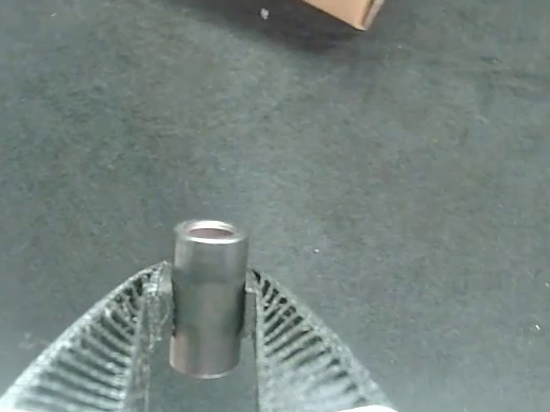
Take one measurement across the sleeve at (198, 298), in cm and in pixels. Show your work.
Actual span ≈ 1.8 cm
Opposite edges: (173, 297), (244, 300)
Span in pixels = √((244 − 173)² + (300 − 297)²) = 71 px
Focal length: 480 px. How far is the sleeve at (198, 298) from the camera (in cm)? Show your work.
Depth = focal length × actual span ÷ span in pixels = 480 × 1.8 ÷ 71 = 12.2 cm
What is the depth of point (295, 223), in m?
0.242
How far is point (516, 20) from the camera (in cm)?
23.7
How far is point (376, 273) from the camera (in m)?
0.234
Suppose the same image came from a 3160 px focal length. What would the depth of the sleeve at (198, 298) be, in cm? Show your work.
Depth = focal length × actual span ÷ span in pixels = 3160 × 1.8 ÷ 71 = 80.1 cm
